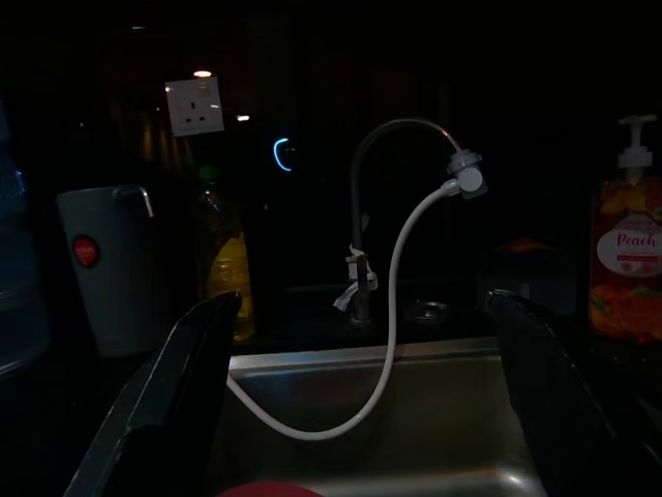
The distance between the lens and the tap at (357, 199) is 60.4 cm.
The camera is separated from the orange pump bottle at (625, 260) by 51.7 cm.
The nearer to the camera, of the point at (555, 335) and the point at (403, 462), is the point at (555, 335).
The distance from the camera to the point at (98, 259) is 55.3 cm.
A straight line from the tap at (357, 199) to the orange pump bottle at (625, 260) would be 35.0 cm long.
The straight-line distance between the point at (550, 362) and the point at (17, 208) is 69.6 cm.
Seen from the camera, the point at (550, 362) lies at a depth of 7.9 cm.
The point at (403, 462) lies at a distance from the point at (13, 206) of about 65.1 cm.
